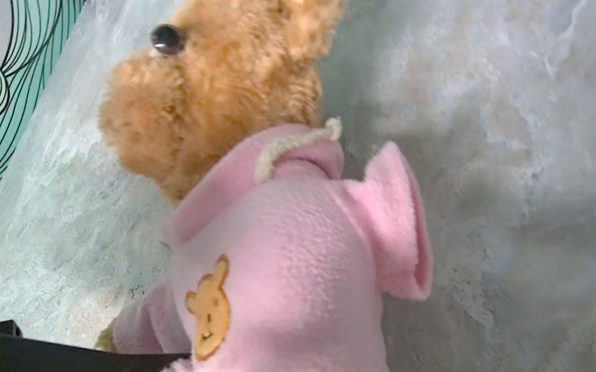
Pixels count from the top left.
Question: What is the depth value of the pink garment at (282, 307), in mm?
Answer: The camera is 119 mm from the pink garment at (282, 307).

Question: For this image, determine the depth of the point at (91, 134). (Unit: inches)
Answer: Roughly 19.5 in from the viewpoint.

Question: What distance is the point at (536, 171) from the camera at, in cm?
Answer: 18.7 cm, roughly.

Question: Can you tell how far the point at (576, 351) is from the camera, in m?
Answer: 0.151 m or so.

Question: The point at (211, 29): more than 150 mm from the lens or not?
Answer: yes

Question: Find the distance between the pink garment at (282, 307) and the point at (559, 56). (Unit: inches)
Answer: Roughly 7.3 in in a straight line.

